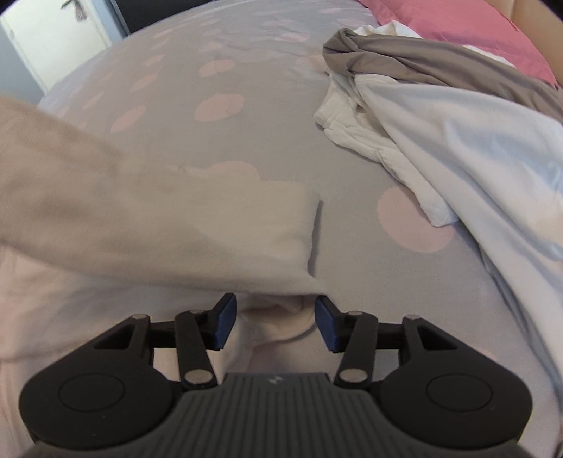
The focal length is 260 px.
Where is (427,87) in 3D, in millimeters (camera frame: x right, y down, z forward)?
(123, -122, 164)

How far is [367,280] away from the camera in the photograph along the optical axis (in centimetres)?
18.7

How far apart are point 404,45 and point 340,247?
228mm

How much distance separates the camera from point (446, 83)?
7.05 inches

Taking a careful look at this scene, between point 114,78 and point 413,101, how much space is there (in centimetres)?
71.8

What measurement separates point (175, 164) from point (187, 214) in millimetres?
136

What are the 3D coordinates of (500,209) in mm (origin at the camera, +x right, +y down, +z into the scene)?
(170, -22, 145)

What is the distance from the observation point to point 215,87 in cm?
35.7

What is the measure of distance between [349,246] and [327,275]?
30 mm

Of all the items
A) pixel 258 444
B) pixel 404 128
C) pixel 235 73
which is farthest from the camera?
pixel 235 73

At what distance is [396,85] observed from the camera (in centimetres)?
18.8

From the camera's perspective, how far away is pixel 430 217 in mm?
196

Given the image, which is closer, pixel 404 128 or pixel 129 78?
pixel 404 128

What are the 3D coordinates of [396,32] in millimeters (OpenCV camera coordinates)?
(158, -270, 241)

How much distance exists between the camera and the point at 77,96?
0.549 m

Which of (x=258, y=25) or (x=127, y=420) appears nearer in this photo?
(x=127, y=420)

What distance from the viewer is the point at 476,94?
0.431 feet

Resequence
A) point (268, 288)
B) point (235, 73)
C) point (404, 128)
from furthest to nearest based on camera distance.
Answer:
point (235, 73), point (404, 128), point (268, 288)

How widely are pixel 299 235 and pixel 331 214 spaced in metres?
0.059

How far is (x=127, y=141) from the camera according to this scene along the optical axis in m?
0.330

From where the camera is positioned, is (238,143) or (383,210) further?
(238,143)

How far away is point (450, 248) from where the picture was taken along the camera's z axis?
0.185 m

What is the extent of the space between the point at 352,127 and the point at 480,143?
0.128 metres
